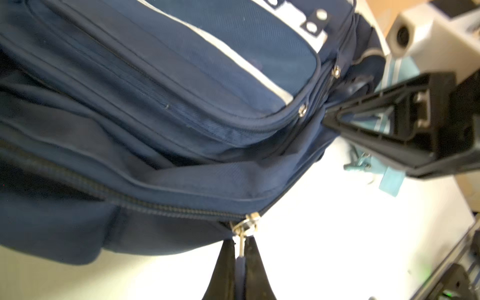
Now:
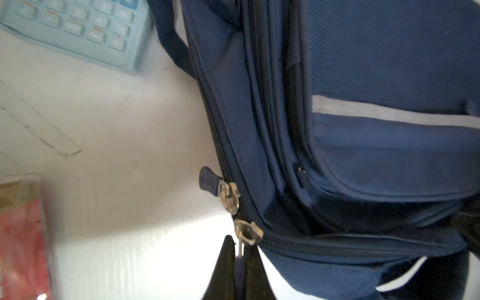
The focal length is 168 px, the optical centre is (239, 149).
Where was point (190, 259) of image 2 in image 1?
out of view
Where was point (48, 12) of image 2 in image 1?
out of view
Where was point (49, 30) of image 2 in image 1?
out of view
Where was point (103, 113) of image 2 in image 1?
out of view
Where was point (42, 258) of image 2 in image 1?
out of view
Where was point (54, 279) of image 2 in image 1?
out of view
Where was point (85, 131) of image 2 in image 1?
out of view
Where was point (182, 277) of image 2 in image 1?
out of view
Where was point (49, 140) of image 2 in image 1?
out of view
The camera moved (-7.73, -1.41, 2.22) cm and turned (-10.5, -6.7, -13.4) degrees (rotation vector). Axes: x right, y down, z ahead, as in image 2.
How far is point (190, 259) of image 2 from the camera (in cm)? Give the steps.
In image 1: out of view, so can't triangulate
Depth ≈ 14.3 cm
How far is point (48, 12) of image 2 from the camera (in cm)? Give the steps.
In image 1: out of view, so can't triangulate
Depth ≈ 12.1 cm
